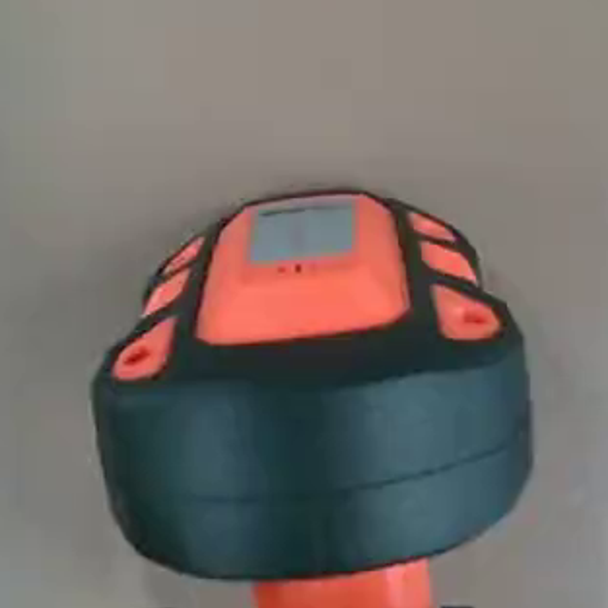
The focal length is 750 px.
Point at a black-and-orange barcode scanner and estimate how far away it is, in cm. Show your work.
Position in the image: (309, 403)
Endpoints: (218, 578), (529, 405)
Size in the image = sqrt((529 - 218)**2 + (578 - 405)**2) = 356 px
Real size ~ 5.1 cm
Depth = focal length * real size / size in the image = 750 * 5.1 / 356 = 10.7 cm
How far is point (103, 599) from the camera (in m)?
0.187
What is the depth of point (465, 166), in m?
0.179
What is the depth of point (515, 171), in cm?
17.9
